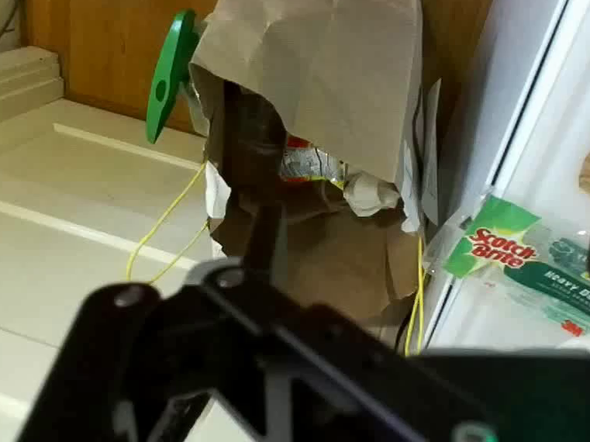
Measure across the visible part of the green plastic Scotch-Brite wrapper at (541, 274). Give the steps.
Physical size: about 6.4 cm
Endpoints: (519, 306), (568, 236)
Size in the image = sqrt((568 - 519)^2 + (306 - 236)^2) = 85 px
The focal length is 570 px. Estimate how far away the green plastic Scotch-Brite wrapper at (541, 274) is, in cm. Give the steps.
Depth = focal length * physical size / size in the image = 570 * 6.4 / 85 = 42.9 cm
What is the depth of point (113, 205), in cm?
117.8
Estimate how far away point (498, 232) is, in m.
0.39
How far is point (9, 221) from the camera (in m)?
1.06
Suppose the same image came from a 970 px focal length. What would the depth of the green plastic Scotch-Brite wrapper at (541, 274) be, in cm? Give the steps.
Depth = focal length * physical size / size in the image = 970 * 6.4 / 85 = 73.0 cm
